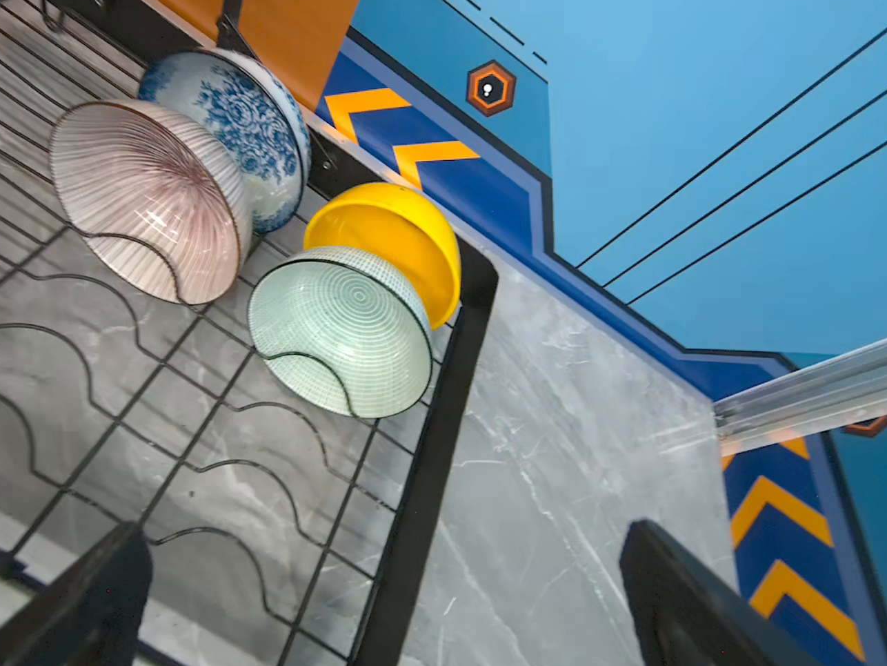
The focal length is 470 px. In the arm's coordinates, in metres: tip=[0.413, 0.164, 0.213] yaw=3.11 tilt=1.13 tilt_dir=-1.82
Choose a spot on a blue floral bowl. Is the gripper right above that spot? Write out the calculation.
Blue floral bowl: pixel (241, 122)
Spot straight below the gripper: (225, 595)
Error right in the image ≈ -0.050 m, after correcting for the viewing angle (in raw pixels, the point is right of the landing spot)
Error up in the image ≈ 0.267 m
Image right, in the arm's axes = (cos(yaw), sin(yaw)) = (cos(3.11), sin(3.11)) = (-1.000, 0.032)
Image up, in the arm's axes = (-sin(yaw), cos(yaw)) = (-0.032, -1.000)
Move = error right × image right + error up × image up = -0.050 × (-1.000, 0.032) + 0.267 × (-0.032, -1.000) = (0.041, -0.269) m
Goal = tip + move = (0.413, 0.164) + (0.041, -0.269) = (0.454, -0.105) m
Length of the move = √(0.041² + (-0.269)²) = 0.272 m
Lined up (within 0.02 m)? 0.272 ≥ 0.02, so no
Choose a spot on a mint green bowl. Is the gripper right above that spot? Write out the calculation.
Mint green bowl: pixel (343, 331)
Spot straight below the gripper: (225, 595)
Error right in the image ≈ 0.043 m
Error up in the image ≈ 0.137 m
Image right, in the arm's axes = (cos(yaw), sin(yaw)) = (cos(3.11), sin(3.11)) = (-1.000, 0.032)
Image up, in the arm's axes = (-sin(yaw), cos(yaw)) = (-0.032, -1.000)
Move = error right × image right + error up × image up = 0.043 × (-1.000, 0.032) + 0.137 × (-0.032, -1.000) = (-0.047, -0.136) m
Goal = tip + move = (0.413, 0.164) + (-0.047, -0.136) = (0.366, 0.028) m
Length of the move = √((-0.047)² + (-0.136)²) = 0.144 m
Lined up (within 0.02 m)? 0.144 ≥ 0.02, so no
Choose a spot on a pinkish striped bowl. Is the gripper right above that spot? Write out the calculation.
Pinkish striped bowl: pixel (148, 201)
Spot straight below the gripper: (225, 595)
Error right in the image ≈ -0.091 m
Error up in the image ≈ 0.195 m
Image right, in the arm's axes = (cos(yaw), sin(yaw)) = (cos(3.11), sin(3.11)) = (-1.000, 0.032)
Image up, in the arm's axes = (-sin(yaw), cos(yaw)) = (-0.032, -1.000)
Move = error right × image right + error up × image up = -0.091 × (-1.000, 0.032) + 0.195 × (-0.032, -1.000) = (0.085, -0.198) m
Goal = tip + move = (0.413, 0.164) + (0.085, -0.198) = (0.498, -0.034) m
Length of the move = √(0.085² + (-0.198)²) = 0.215 m
Lined up (within 0.02 m)? 0.215 ≥ 0.02, so no
